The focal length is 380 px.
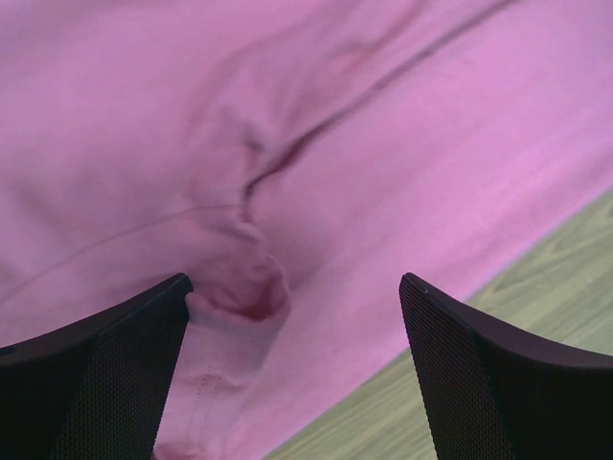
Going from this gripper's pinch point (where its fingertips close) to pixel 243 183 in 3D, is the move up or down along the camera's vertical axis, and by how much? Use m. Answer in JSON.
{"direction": "up", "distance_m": 0.036}

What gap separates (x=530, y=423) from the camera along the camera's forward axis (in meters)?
0.063

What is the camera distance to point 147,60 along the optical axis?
12.7 centimetres

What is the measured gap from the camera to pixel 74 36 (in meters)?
0.120

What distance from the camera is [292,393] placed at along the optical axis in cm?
19.6

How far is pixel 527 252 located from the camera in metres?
0.223

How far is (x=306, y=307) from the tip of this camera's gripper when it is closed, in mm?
36

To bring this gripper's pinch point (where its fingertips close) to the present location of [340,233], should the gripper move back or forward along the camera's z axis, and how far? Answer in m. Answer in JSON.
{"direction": "forward", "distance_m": 0.023}

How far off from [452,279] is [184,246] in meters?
0.143

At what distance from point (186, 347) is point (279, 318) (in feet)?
0.136

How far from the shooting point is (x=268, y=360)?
7.21 inches

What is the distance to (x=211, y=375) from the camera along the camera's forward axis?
0.553 feet

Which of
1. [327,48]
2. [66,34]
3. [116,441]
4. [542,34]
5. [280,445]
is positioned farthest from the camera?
[280,445]

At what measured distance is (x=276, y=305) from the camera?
169 millimetres

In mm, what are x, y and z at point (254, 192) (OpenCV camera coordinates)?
(-22, -17, 151)

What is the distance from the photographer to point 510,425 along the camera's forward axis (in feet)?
0.223

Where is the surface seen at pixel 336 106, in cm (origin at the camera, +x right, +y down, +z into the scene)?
(1.1, -5.2, 15.3)

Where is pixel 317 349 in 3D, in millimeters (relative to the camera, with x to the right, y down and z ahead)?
(4, 58, 191)

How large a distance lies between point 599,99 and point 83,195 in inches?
10.11

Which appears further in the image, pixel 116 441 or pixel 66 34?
pixel 66 34

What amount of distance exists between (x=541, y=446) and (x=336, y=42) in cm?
14.1

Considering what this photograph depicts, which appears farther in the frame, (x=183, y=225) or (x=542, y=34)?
(x=542, y=34)

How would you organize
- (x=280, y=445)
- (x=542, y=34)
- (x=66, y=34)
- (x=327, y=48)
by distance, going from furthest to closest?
(x=280, y=445)
(x=542, y=34)
(x=327, y=48)
(x=66, y=34)

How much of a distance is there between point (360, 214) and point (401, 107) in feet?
0.164

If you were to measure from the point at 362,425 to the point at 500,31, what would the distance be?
0.224m

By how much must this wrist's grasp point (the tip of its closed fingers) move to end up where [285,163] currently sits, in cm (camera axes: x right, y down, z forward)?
(-0.4, -4.6, 0.4)

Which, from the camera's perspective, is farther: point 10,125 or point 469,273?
point 469,273
